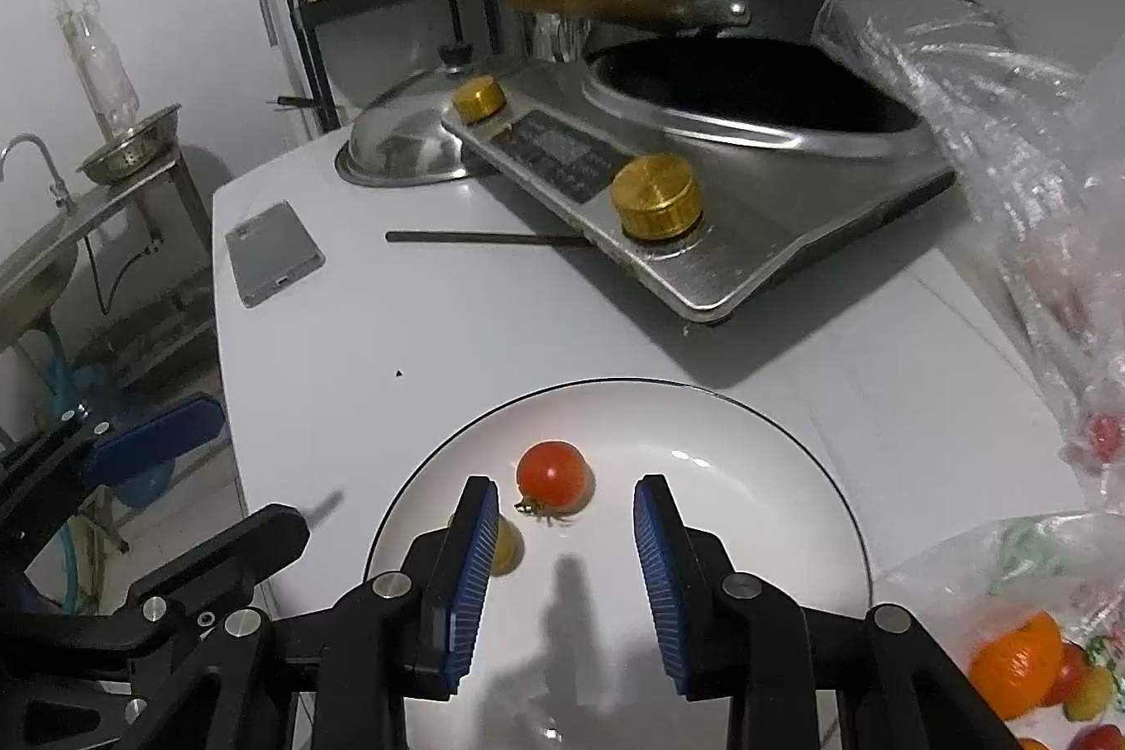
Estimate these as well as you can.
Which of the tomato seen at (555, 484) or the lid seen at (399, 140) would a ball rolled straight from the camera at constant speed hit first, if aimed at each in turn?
the tomato
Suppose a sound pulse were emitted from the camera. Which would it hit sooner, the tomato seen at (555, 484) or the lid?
the tomato
